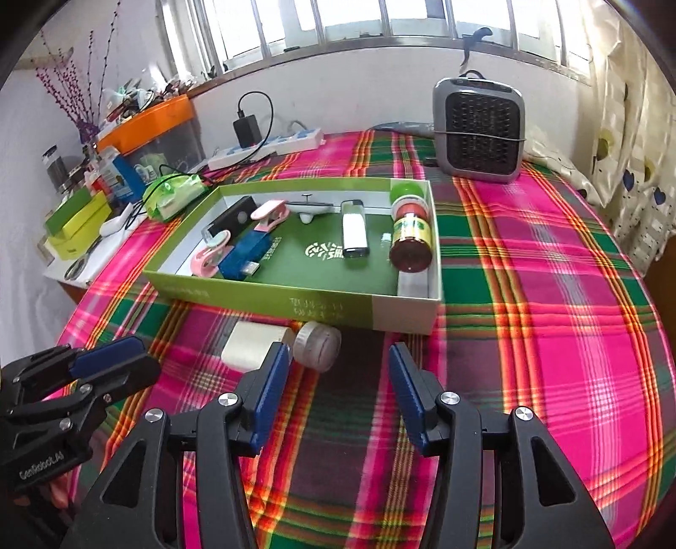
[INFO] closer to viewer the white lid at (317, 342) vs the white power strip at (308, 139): the white lid
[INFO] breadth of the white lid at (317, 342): 0.025 m
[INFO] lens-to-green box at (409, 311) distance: 0.138 m
